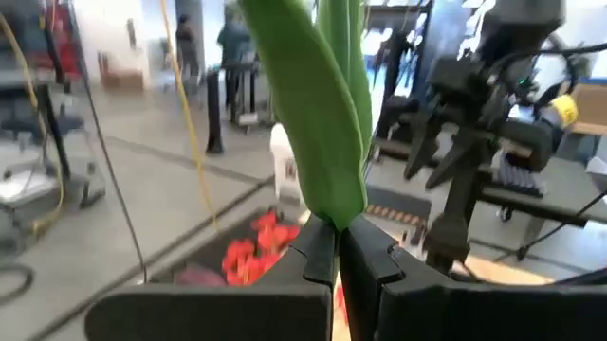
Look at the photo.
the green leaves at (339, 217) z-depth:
0.09 m
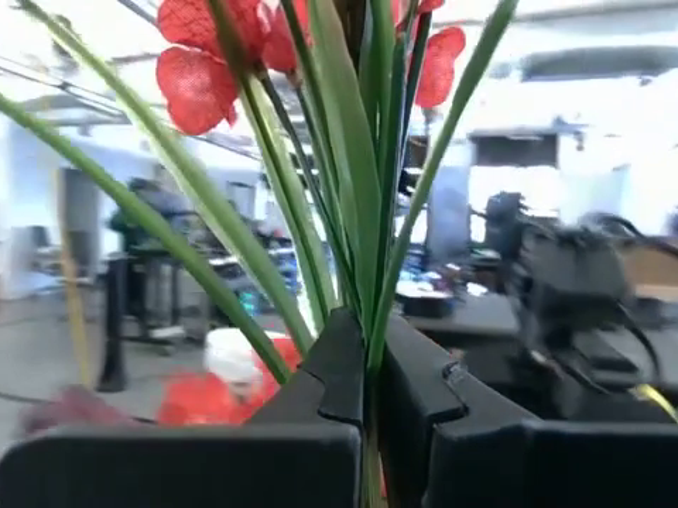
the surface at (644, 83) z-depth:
4.38 m
